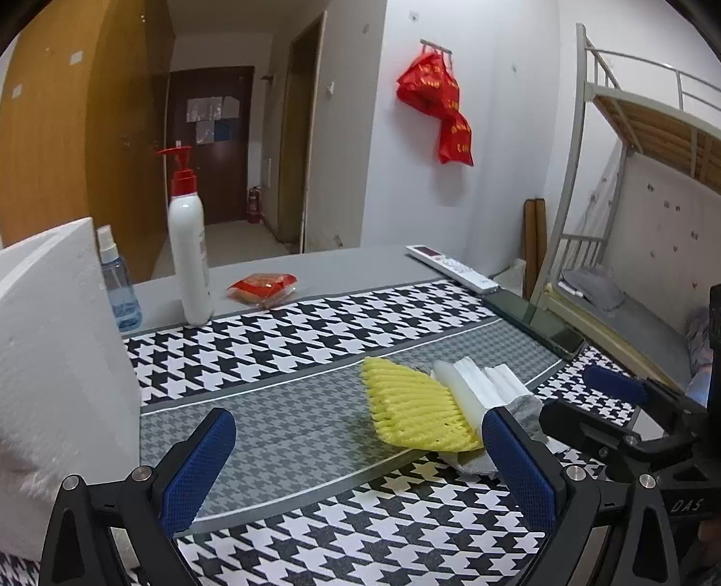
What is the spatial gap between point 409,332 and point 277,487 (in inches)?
8.87

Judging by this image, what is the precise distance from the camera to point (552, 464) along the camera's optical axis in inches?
2.48

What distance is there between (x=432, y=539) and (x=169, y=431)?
0.206 meters

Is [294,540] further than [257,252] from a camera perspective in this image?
No

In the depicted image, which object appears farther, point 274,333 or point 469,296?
point 469,296

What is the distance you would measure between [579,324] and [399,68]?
143.3 cm

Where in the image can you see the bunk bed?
[647, 130]

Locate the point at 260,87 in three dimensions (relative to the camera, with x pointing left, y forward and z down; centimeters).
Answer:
(118.7, 286.7, -254.6)

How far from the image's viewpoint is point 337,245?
5.539 ft

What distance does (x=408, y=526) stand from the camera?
14.2 centimetres

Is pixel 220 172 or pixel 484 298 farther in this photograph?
pixel 220 172

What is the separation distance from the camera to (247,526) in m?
0.130

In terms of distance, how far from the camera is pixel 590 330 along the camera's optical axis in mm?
1041

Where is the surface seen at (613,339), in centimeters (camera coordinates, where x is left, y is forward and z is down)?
(-112.6, 95.9, 17.0)

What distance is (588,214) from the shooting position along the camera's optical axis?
5.445 feet

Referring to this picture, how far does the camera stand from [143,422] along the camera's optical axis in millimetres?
180

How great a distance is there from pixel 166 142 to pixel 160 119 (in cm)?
43.0

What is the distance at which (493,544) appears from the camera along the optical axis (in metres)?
0.125
